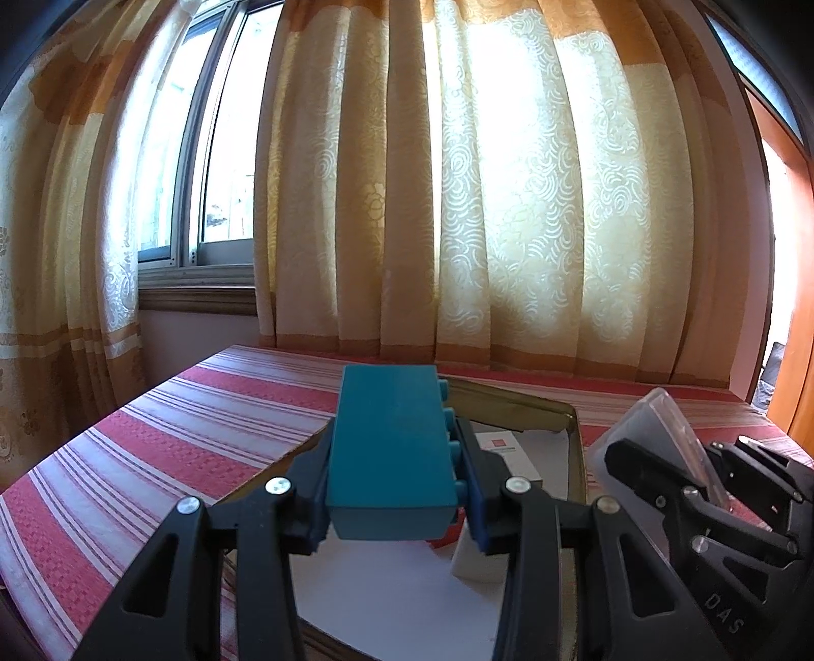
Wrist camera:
Input: I'm about to grab the teal studded building block. How wide is it? A rough figure will do.
Output: It's about 37mm across.
Input: please estimate depth for the teal studded building block
A rough figure will do.
Output: 84mm, roughly.
